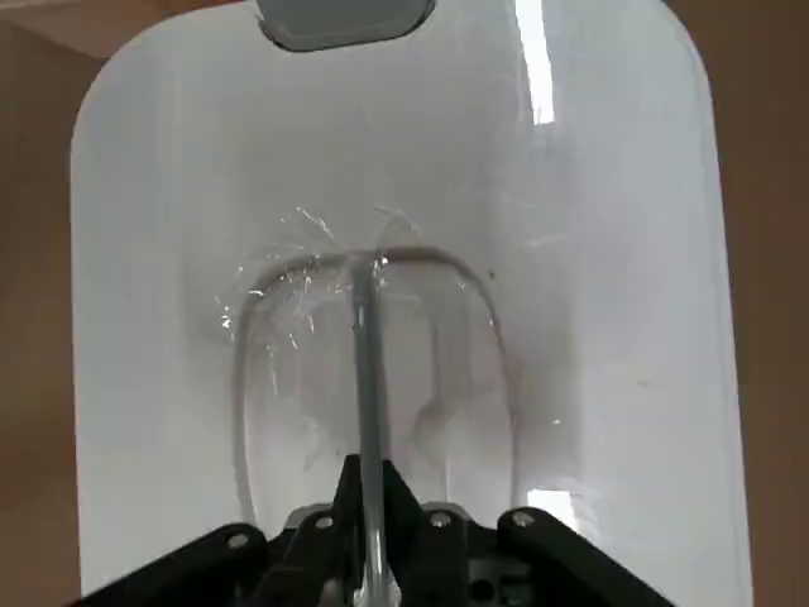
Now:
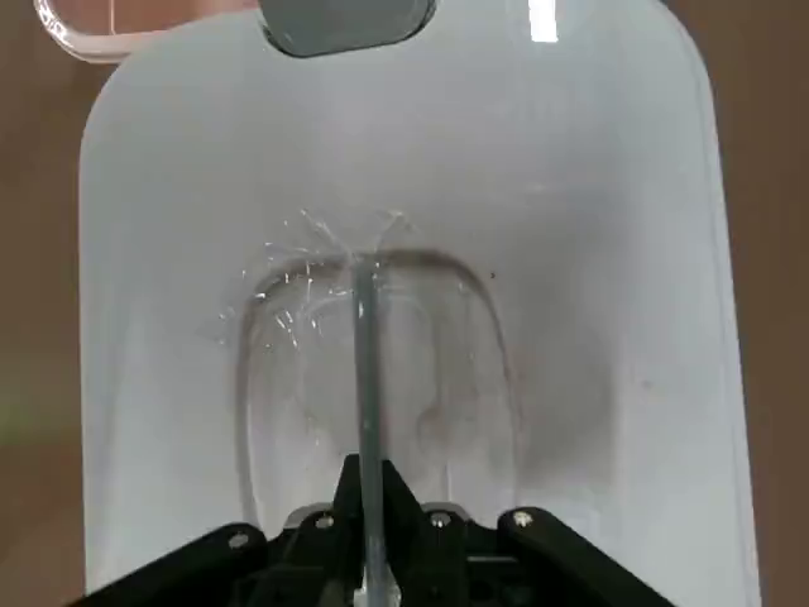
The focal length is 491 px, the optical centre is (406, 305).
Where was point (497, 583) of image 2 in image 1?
on the gripper
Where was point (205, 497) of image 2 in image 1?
[143, 488]
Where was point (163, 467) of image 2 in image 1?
[94, 466]
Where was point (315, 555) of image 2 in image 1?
on the gripper
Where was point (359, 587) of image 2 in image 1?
on the gripper
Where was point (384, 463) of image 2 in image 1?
on the gripper
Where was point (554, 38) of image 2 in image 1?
out of view
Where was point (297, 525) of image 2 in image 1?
on the gripper
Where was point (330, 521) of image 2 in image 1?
on the gripper
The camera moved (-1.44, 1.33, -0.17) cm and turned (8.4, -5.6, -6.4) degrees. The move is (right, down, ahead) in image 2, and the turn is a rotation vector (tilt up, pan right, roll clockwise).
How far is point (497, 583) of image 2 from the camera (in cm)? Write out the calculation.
Same point in image 1: it moves with the camera, so can't triangulate
Estimated depth ≈ 9.1 cm
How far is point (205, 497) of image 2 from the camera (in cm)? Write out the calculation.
Same point in image 1: (143, 488)
Lens distortion: small
With the camera's turn undone = (143, 488) rotated by (-8.4, 5.6, 6.4) degrees = (165, 534)
Shift in x = 165 - 205 = -40 px
Pixels from centre = 165 - 406 = -241 px
Depth = (focal length * move right - pixels from centre * move ahead) / shift = (491 * (-1.44) - (-241) * (-0.17)) / (-40) = (-707.04 - 40.97) / (-40) = -748.01 / (-40) = 18.7 cm
